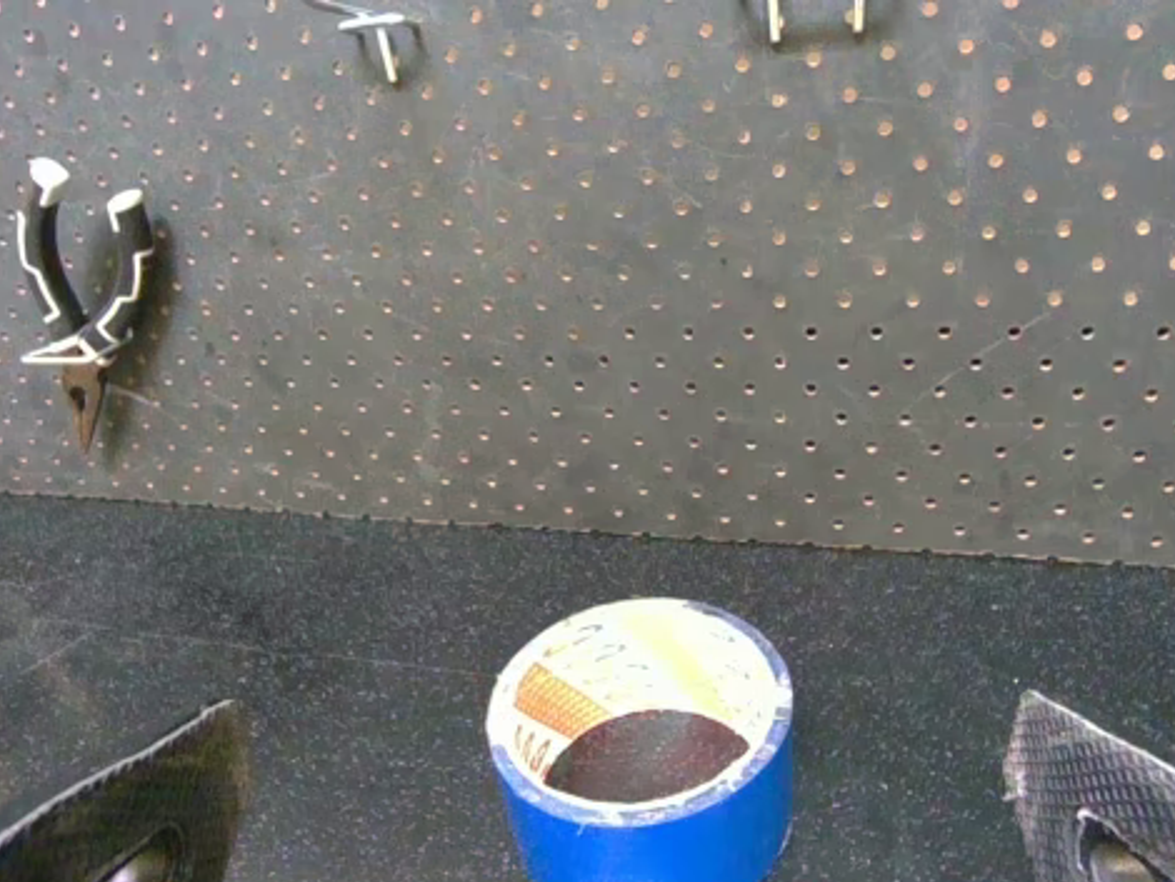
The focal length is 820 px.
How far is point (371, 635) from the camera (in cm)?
37.3
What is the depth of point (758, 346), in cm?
35.9
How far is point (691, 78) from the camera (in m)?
0.315
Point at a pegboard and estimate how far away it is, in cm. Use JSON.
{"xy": [946, 283], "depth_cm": 32.4}
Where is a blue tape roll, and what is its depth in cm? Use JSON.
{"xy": [691, 845], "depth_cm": 21.7}
